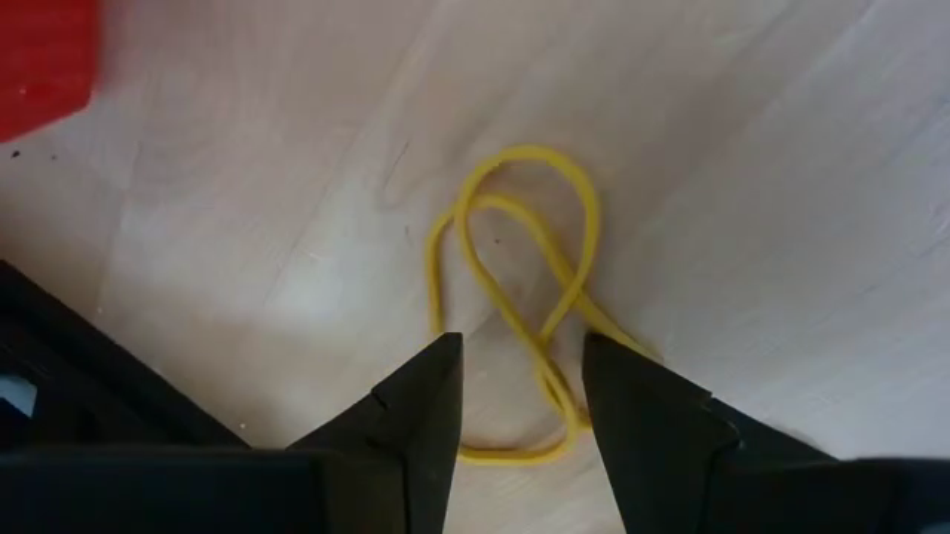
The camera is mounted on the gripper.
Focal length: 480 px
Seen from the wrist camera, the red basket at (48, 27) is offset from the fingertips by 9.7 cm to the left.
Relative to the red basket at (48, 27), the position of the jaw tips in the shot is lower.
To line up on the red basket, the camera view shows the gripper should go up.
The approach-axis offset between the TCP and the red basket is 1.1 cm.
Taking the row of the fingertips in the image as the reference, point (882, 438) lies below it.
